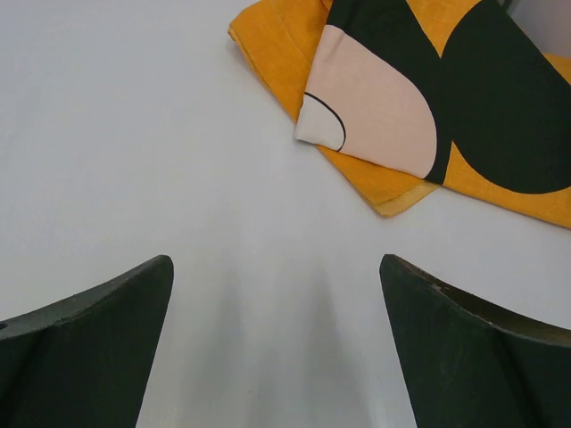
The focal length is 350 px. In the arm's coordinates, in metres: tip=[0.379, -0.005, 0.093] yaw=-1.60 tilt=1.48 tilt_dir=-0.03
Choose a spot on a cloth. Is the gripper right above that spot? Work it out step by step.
Cloth: pixel (434, 91)
Where the gripper would land: (275, 321)
Gap right in the image ≈ 0.126 m
Gap up in the image ≈ 0.173 m
Image right, in the arm's axes = (cos(yaw), sin(yaw)) = (cos(-1.60), sin(-1.60)) = (-0.029, -1.000)
Image up, in the arm's axes = (-sin(yaw), cos(yaw)) = (1.000, -0.029)
Move = gap right × image right + gap up × image up = 0.126 × (-0.029, -1.000) + 0.173 × (1.000, -0.029) = (0.169, -0.131) m
Goal = tip + move = (0.379, -0.005) + (0.169, -0.131) = (0.548, -0.136) m
Length of the move = √(0.169² + (-0.131)²) = 0.214 m
Lined up (within 0.02 m)? 0.214 ≥ 0.02, so no
